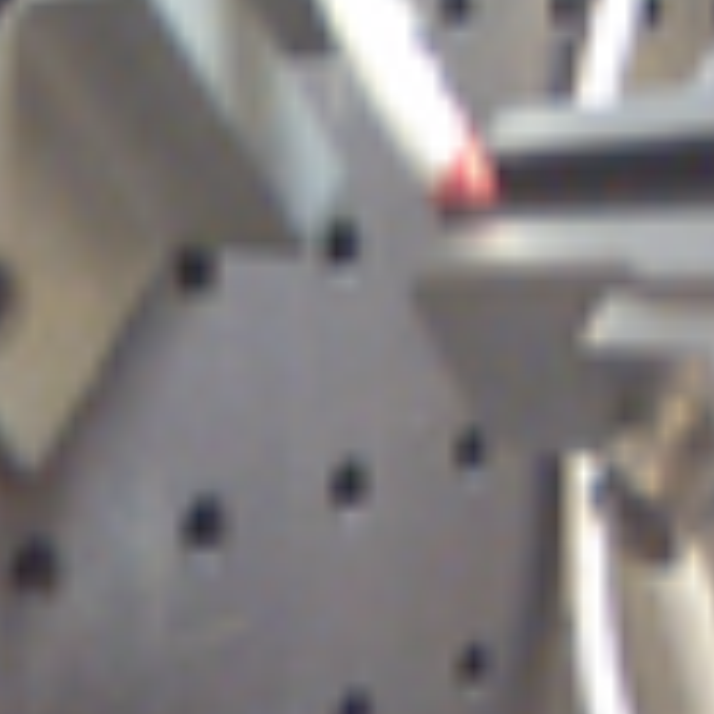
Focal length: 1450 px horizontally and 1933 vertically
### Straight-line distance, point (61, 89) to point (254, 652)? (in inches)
2.4 inches.

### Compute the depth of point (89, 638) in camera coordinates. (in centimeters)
16.6 centimeters.

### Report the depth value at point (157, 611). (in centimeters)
17.2 centimeters.

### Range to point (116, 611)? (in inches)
6.6 inches.

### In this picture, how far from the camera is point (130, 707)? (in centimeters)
17.0 centimeters.

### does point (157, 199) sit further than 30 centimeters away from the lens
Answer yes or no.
No.

